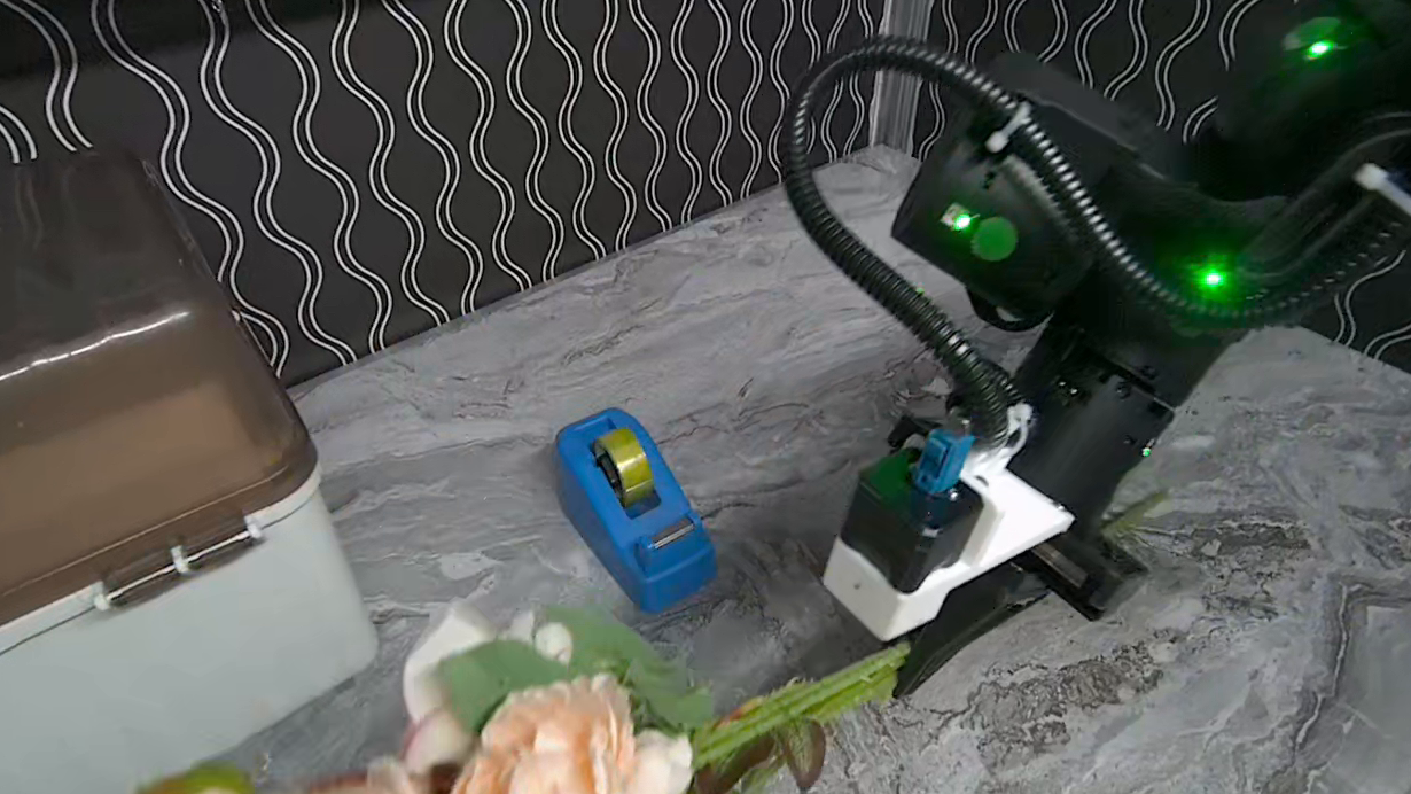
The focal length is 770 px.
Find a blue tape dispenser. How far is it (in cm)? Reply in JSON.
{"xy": [631, 514], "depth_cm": 43.1}
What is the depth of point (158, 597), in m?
0.304
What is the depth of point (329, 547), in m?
0.343
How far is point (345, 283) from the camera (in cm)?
57.3
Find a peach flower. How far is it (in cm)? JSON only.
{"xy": [570, 792], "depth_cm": 19.5}
